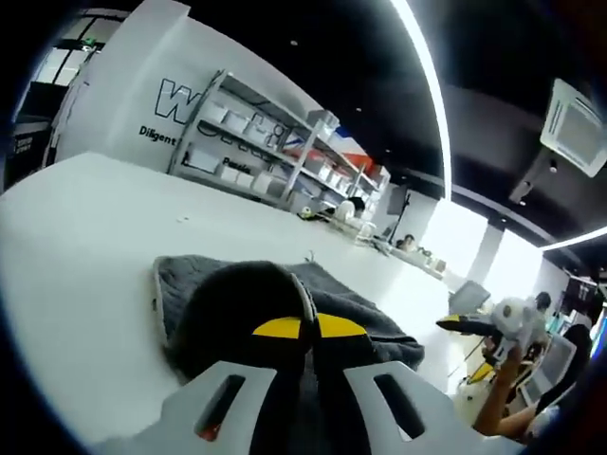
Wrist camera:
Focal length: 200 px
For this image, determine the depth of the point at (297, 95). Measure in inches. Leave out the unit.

112.7

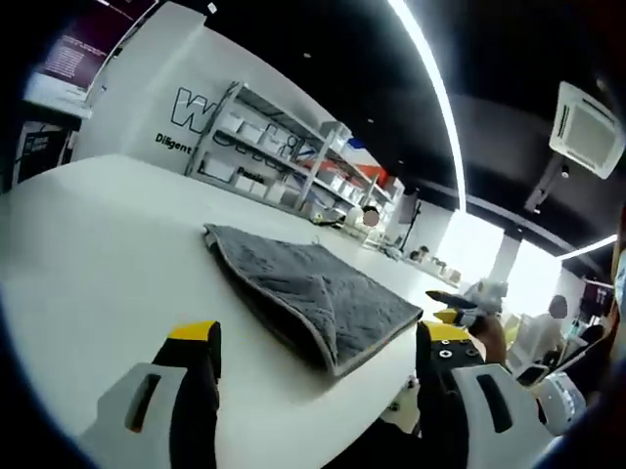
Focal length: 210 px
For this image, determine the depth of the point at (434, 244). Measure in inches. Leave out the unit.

218.9

